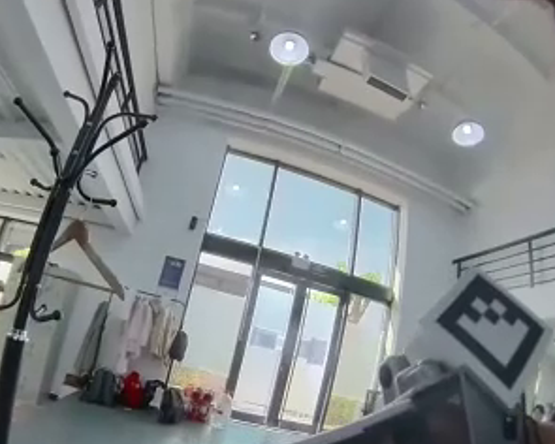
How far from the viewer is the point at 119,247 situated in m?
3.71

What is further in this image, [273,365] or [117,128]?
[273,365]

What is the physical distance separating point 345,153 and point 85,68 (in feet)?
14.54

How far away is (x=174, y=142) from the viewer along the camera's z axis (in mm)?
4698

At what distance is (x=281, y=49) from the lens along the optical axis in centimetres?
406.8

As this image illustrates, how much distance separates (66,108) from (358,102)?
14.636ft

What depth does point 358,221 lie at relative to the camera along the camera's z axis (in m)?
5.62

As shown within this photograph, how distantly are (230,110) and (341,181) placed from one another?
2418 millimetres

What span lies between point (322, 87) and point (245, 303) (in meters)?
3.72

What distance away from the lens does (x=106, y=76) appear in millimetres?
663

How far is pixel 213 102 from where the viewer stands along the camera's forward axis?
4776 mm

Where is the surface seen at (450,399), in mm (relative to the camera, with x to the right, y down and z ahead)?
(92, 80, 121)

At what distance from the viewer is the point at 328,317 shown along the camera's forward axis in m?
4.72

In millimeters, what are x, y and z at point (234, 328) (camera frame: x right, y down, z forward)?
(-606, 1573, 4015)

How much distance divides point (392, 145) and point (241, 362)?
4.80 m

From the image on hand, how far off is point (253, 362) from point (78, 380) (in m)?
2.60

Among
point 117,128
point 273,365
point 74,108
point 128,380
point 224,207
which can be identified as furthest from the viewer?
point 224,207

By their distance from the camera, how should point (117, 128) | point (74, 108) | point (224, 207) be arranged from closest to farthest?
1. point (74, 108)
2. point (117, 128)
3. point (224, 207)

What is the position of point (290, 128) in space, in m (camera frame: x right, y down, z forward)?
(0.253, -1.602, 5.124)

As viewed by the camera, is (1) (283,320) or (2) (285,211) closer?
(1) (283,320)

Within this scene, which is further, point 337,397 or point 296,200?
point 296,200

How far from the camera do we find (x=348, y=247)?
5324 mm

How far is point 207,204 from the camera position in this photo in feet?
14.60
